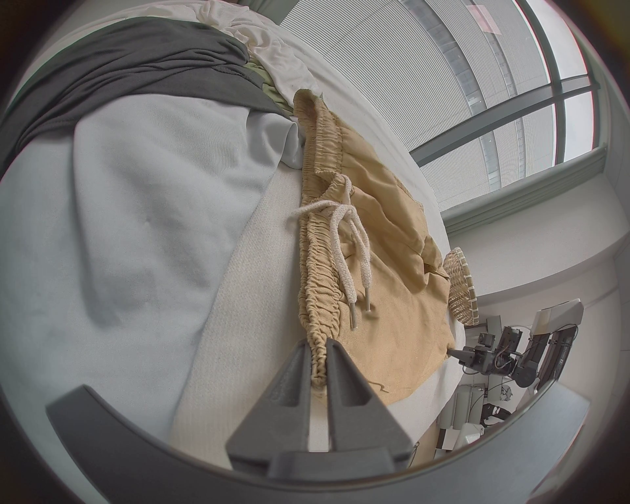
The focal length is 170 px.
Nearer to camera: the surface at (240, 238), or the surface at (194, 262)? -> The surface at (194, 262)
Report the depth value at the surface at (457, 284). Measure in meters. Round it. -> 0.41 m
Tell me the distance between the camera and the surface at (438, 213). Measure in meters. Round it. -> 0.97 m
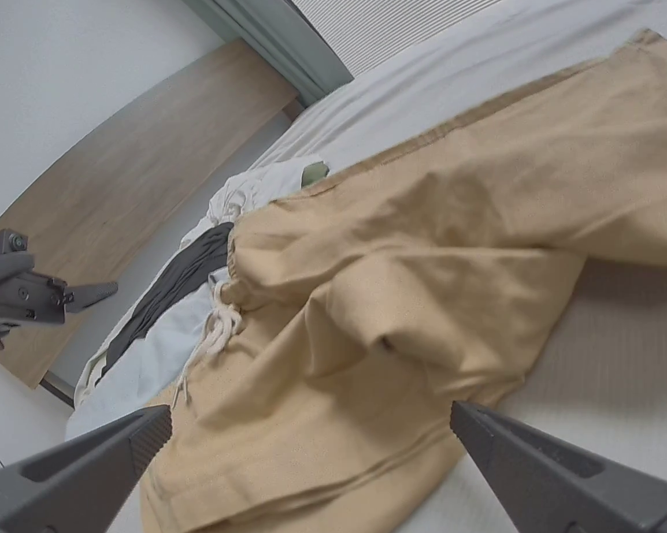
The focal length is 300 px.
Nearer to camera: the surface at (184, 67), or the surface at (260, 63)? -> The surface at (184, 67)
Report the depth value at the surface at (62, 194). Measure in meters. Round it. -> 0.66 m
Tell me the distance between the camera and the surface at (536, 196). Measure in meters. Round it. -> 0.09 m
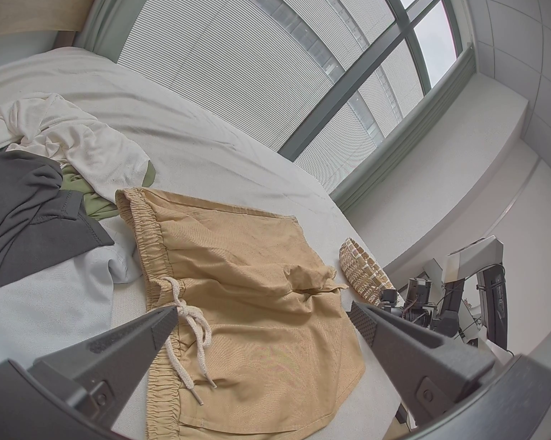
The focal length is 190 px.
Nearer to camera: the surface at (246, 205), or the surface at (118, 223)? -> The surface at (118, 223)
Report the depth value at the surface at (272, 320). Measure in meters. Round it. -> 0.27 m
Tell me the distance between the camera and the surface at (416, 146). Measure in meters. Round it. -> 1.74 m
